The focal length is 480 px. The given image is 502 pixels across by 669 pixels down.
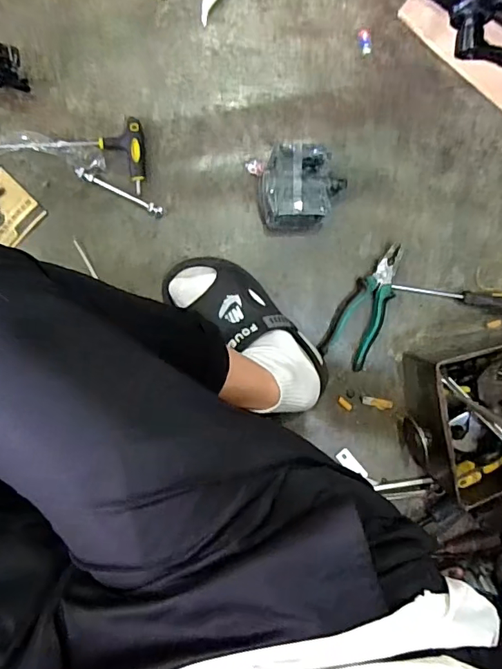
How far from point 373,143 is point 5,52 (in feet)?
1.64

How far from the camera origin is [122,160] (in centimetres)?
67.9

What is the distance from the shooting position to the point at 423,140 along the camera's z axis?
0.71 m

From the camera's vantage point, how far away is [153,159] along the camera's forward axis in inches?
26.94

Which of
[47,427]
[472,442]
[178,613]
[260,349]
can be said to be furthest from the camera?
[472,442]

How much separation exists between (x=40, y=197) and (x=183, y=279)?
23.5cm

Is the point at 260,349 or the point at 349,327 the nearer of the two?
the point at 260,349

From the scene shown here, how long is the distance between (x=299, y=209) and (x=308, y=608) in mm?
506

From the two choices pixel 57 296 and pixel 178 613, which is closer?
pixel 178 613

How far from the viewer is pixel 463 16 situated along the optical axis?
0.52 metres

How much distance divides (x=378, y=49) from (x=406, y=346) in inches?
16.81

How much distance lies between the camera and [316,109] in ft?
2.27

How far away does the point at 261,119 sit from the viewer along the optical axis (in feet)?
2.27

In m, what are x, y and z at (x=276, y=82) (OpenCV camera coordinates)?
(0.035, -0.357, 0.690)

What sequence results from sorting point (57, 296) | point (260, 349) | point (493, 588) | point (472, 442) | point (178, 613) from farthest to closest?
1. point (493, 588)
2. point (472, 442)
3. point (260, 349)
4. point (57, 296)
5. point (178, 613)

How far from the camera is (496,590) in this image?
77.1 centimetres

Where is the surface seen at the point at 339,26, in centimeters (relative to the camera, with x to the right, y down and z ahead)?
(12.3, -42.9, 68.3)

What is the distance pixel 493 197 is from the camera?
71.9 centimetres

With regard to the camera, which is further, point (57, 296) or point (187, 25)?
point (187, 25)

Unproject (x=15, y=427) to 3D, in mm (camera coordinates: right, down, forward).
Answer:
(-159, 63, 319)

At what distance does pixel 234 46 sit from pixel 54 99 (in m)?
0.26

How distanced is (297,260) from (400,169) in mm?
200

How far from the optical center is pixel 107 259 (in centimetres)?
68.7
